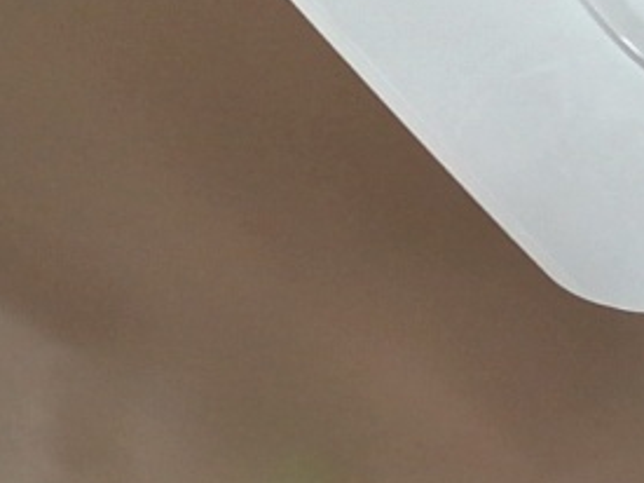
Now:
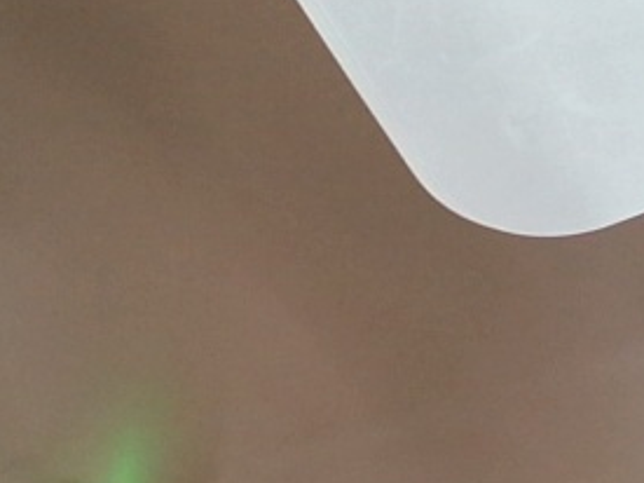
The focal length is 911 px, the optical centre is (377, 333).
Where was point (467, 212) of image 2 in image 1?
[602, 299]
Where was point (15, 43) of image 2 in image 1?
[157, 197]
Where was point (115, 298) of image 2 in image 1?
[267, 407]
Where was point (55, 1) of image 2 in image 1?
[188, 156]
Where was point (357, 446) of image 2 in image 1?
out of view
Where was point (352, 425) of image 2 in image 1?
out of view
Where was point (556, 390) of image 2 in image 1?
out of view
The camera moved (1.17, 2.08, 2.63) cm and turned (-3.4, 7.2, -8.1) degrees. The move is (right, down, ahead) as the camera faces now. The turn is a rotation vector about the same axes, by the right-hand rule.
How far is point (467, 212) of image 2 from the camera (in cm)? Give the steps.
In image 1: (602, 299)
Lens distortion: small
Without the rotation = (602, 299) rotated by (3.4, -7.2, 8.1) degrees = (491, 270)
Disparity in y = 270 − 212 = 58 px
Pixels from centre = 270 − 333 = -63 px
Depth = (focal length × move down − pixels from centre × move ahead) / disparity = (911 × 2.08 − (-63) × 2.63) / 58 = (1894.88 − (-165.69)) / 58 = 2060.57 / 58 = 35.5 cm
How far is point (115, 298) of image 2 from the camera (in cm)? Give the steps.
In image 1: (267, 407)
Lens distortion: small
Without the rotation = (267, 407) rotated by (3.4, -7.2, 8.1) degrees = (143, 329)
Disparity in y = 329 − 298 = 31 px
Pixels from centre = 329 − 333 = -4 px
Depth = (focal length × move down − pixels from centre × move ahead) / disparity = (911 × 2.08 − (-4) × 2.63) / 31 = (1894.88 − (-10.52)) / 31 = 1905.4 / 31 = 61.5 cm
